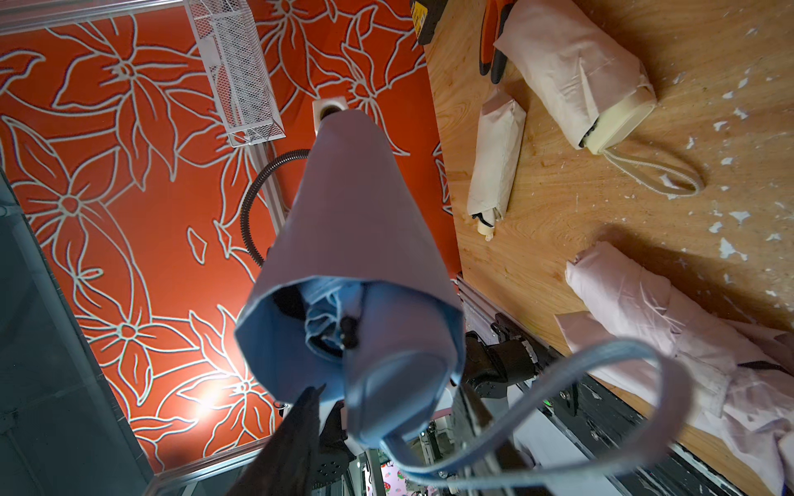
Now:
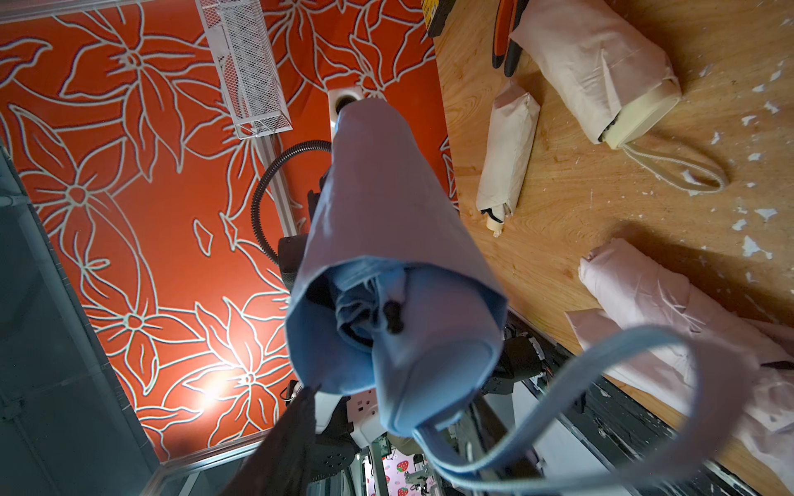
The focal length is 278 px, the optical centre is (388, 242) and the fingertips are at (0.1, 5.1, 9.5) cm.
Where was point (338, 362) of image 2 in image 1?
[310, 373]
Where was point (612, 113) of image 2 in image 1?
[591, 120]
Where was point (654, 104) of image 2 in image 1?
[630, 110]
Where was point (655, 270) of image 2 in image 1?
[637, 273]
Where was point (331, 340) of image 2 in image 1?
[303, 352]
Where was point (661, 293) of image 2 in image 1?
[643, 295]
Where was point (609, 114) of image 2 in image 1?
[588, 120]
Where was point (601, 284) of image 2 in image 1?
[587, 287]
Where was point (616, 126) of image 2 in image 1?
[596, 132]
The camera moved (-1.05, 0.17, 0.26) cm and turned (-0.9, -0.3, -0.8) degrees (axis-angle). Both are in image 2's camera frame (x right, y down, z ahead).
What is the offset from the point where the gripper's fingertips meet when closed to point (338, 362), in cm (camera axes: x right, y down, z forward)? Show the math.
Same point in image 1: (310, 373)
Lens distortion: small
Without the rotation = (310, 373) rotated by (0.9, 0.3, 0.8) degrees = (310, 366)
Parallax in x = 310 − 338 = -28 px
Pixels from centre = 310 − 388 = -78 px
Depth = (focal length × move right − pixels from centre × move ahead) ÷ parallax = (278 × (-1.05) − (-78) × 0.26) ÷ (-28) = (-291.9 − (-20.28)) ÷ (-28) = -271.62 ÷ (-28) = 9.7 cm
Right of the camera ≈ -1.7 cm
Down from the camera ≈ 3.9 cm
Offset = (right, down, depth) − fingertips = (-1.7, 3.9, 9.7) − (0.1, 5.1, 9.5) = (-1.8, -1.2, 0.2) cm
Would closing now pinch that exact spot? maybe
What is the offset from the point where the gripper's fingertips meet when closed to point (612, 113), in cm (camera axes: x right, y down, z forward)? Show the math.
Same point in image 1: (591, 120)
Lens distortion: small
Without the rotation = (591, 120) rotated by (0.9, 0.3, 0.8) degrees = (596, 117)
Parallax in x = 596 − 612 = -16 px
Pixels from centre = 596 − 388 = 208 px
Depth = (focal length × move right − pixels from centre × move ahead) ÷ parallax = (278 × (-1.05) − 208 × 0.26) ÷ (-16) = (-291.9 − 54.08) ÷ (-16) = -345.98 ÷ (-16) = 21.6 cm
Right of the camera ≈ 17.5 cm
Down from the camera ≈ -9.3 cm
Offset = (right, down, depth) − fingertips = (17.5, -9.3, 21.6) − (0.1, 5.1, 9.5) = (17.4, -14.4, 12.1) cm
Would closing now pinch that exact spot? no
